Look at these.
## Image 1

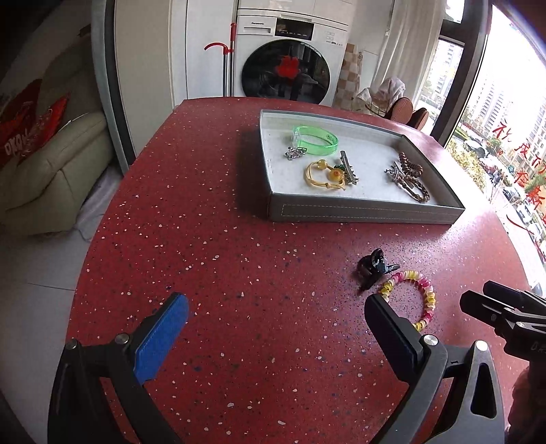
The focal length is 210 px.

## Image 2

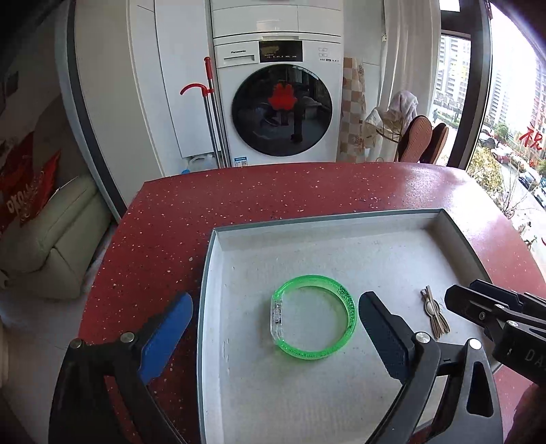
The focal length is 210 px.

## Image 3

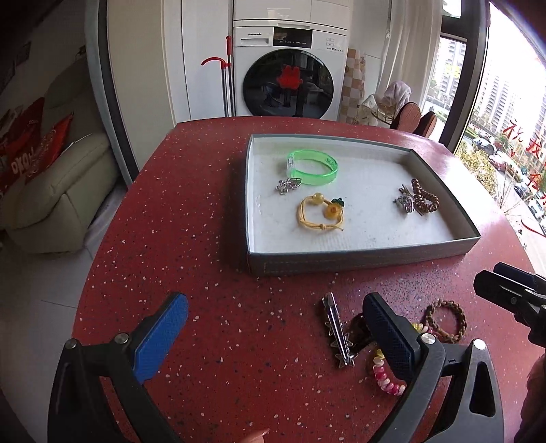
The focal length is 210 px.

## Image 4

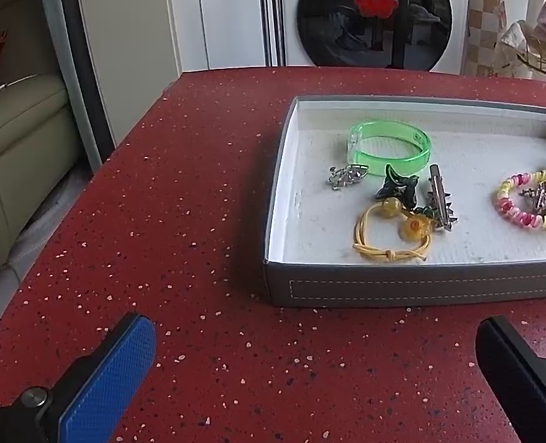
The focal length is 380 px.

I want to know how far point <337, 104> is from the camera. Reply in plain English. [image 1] 114.6 centimeters, roughly.
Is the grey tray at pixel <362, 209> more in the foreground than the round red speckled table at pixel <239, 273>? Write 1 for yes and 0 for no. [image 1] 0
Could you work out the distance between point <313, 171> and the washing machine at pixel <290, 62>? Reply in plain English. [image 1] Looks like 102.7 centimeters.
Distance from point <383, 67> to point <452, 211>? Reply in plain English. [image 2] Around 106.9 centimeters, point to point.
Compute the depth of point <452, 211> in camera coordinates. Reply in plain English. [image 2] 26.5 centimeters.
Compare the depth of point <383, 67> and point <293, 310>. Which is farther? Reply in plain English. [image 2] Point <383, 67> is deeper.
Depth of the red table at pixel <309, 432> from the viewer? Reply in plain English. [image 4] I'd estimate 15.8 centimeters.
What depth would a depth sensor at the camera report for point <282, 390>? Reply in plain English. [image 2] It's 13.0 centimeters away.
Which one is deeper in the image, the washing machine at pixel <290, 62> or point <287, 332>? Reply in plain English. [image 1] The washing machine at pixel <290, 62>, I'd say.
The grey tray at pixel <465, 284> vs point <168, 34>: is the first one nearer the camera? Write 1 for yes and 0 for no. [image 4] 1
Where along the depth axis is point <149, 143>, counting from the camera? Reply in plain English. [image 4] I'd estimate 38.5 centimeters.
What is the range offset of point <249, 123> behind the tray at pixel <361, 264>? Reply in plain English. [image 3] 23.1 centimeters behind.
